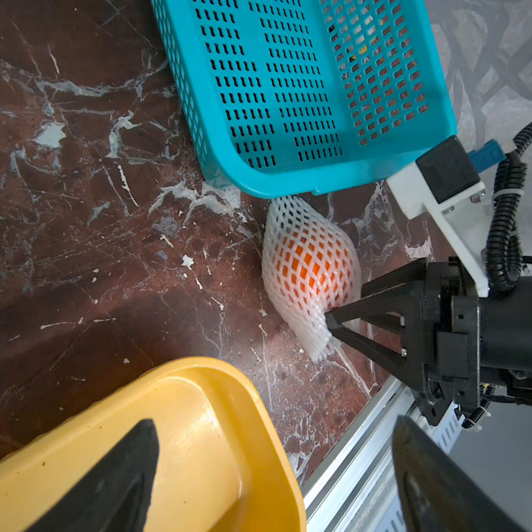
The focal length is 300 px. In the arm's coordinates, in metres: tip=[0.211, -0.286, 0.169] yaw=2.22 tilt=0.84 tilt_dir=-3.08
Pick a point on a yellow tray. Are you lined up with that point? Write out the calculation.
Yellow tray: pixel (226, 484)
Where the gripper would land if it went straight down: (166, 375)
Error right in the image ≈ 0.052 m
Error up in the image ≈ -0.081 m
Image right, in the arm's axes = (cos(yaw), sin(yaw)) = (cos(2.22), sin(2.22)) = (-0.605, 0.797)
Image up, in the arm's axes = (-sin(yaw), cos(yaw)) = (-0.797, -0.605)
Move = error right · image right + error up · image up = 0.052 · (-0.605, 0.797) + (-0.081) · (-0.797, -0.605) = (0.033, 0.090) m
New position = tip + move = (0.211, -0.286) + (0.033, 0.090) = (0.244, -0.196) m
Length of the move = √(0.033² + 0.090²) = 0.096 m
Lined up (within 0.02 m)? 0.096 ≥ 0.02, so no
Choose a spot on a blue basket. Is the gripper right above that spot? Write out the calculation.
Blue basket: pixel (312, 87)
Where the gripper would land if it went straight down: (166, 375)
Error right in the image ≈ 0.139 m
Error up in the image ≈ 0.284 m
Image right, in the arm's axes = (cos(yaw), sin(yaw)) = (cos(2.22), sin(2.22)) = (-0.605, 0.797)
Image up, in the arm's axes = (-sin(yaw), cos(yaw)) = (-0.797, -0.605)
Move = error right · image right + error up · image up = 0.139 · (-0.605, 0.797) + 0.284 · (-0.797, -0.605) = (-0.310, -0.061) m
New position = tip + move = (0.211, -0.286) + (-0.310, -0.061) = (-0.099, -0.347) m
Length of the move = √((-0.310)² + (-0.061)²) = 0.316 m
Lined up (within 0.02 m)? 0.316 ≥ 0.02, so no
